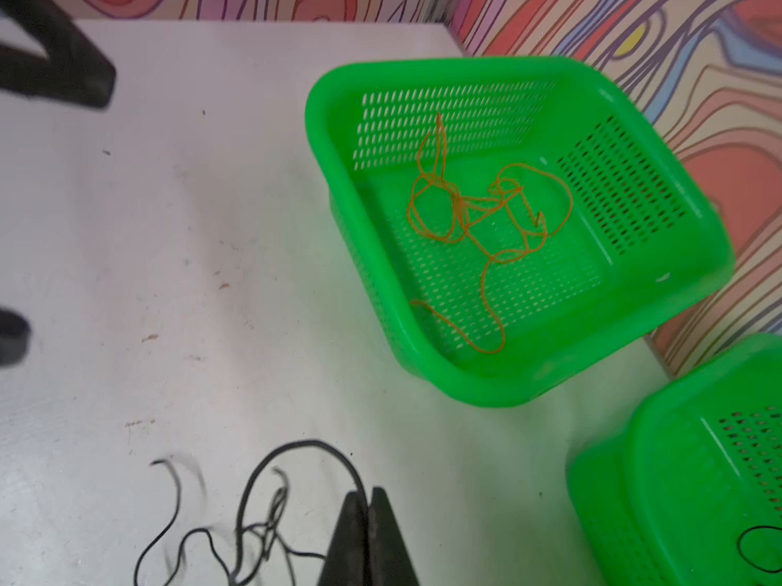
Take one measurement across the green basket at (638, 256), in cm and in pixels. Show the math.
Real span ≈ 26.6 cm
Edge pixels: (425, 60), (599, 359)
Apparent span = sqrt((599 - 425)^2 + (359 - 60)^2) = 346 px
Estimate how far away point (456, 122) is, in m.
0.36
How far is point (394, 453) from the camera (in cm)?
27.2
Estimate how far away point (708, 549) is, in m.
0.31
